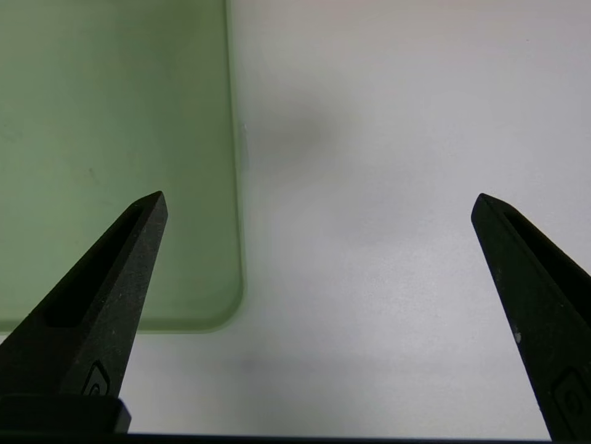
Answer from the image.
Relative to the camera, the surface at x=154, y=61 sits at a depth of 27 cm.
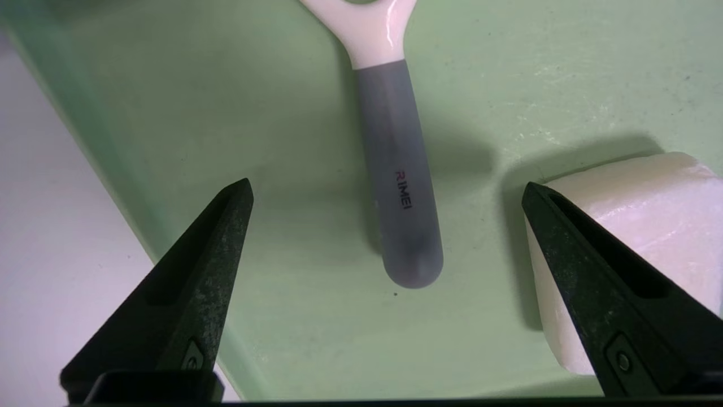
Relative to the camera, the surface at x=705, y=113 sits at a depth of 13 cm.
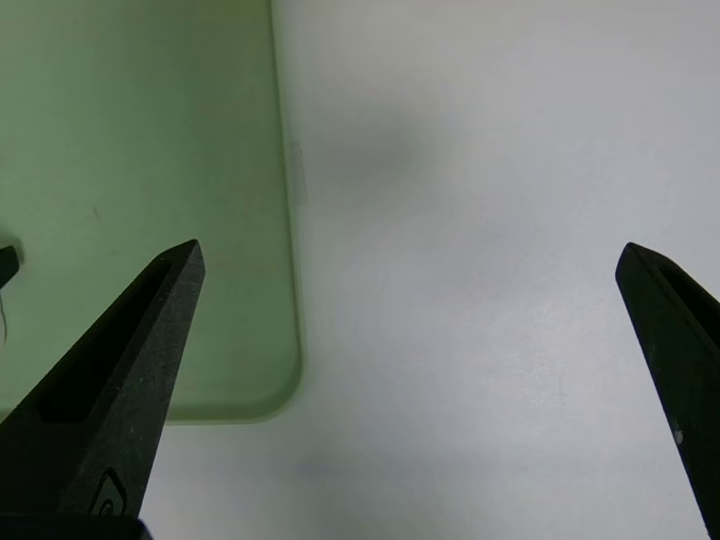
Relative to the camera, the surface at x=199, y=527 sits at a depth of 30 cm.
